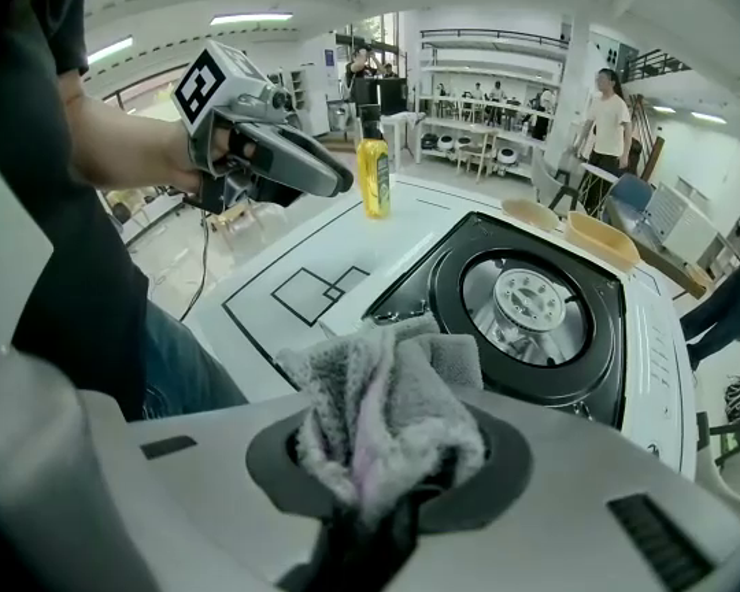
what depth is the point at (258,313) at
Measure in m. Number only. 0.290
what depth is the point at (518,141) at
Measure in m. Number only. 1.903
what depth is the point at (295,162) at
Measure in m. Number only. 0.142
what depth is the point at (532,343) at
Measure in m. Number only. 0.141
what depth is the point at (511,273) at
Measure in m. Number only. 0.172
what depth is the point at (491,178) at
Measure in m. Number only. 2.393
